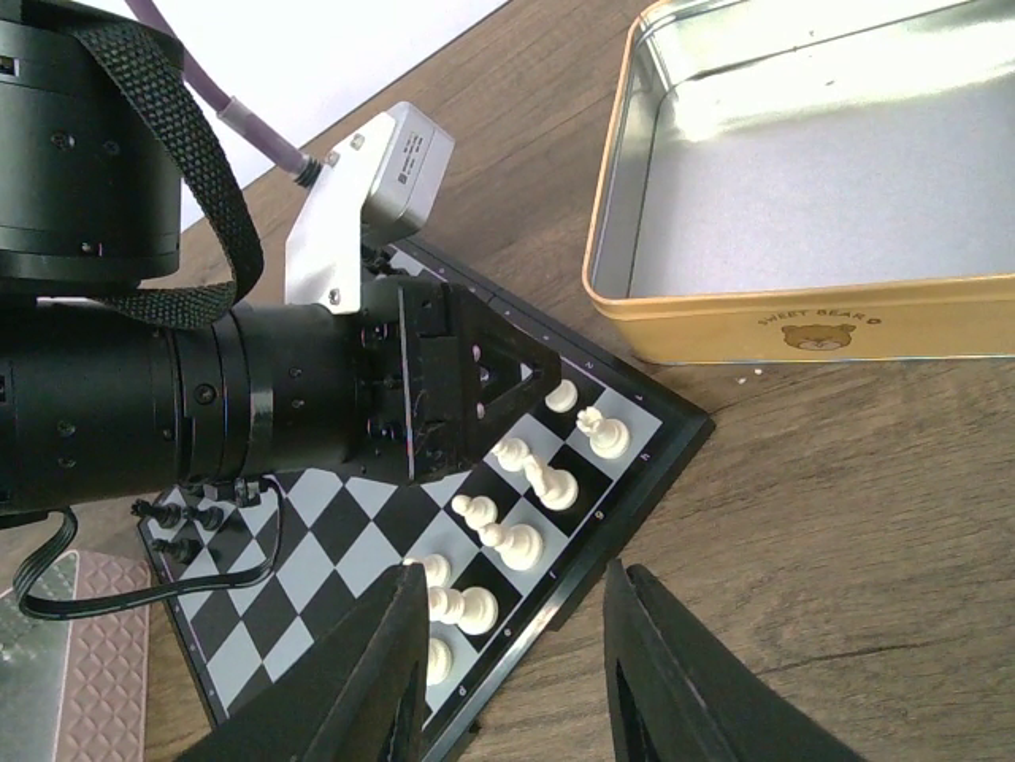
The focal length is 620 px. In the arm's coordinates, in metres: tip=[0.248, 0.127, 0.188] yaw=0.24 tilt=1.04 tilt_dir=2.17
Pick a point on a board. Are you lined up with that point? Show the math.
Board: pixel (354, 527)
Spot straight below the gripper: (753, 673)
Offset right in the image ≈ -0.187 m
Offset up in the image ≈ 0.074 m
Image right, in the arm's axes = (cos(yaw), sin(yaw)) = (cos(0.24), sin(0.24)) = (0.971, 0.238)
Image up, in the arm's axes = (-sin(yaw), cos(yaw)) = (-0.238, 0.971)
Move = offset right × image right + offset up × image up = -0.187 × (0.971, 0.238) + 0.074 × (-0.238, 0.971) = (-0.199, 0.027) m
Goal = tip + move = (0.248, 0.127) + (-0.199, 0.027) = (0.049, 0.154) m
Distance to move = √((-0.199)² + 0.027²) = 0.201 m
Lined up (within 0.02 m)? 0.201 ≥ 0.02, so no
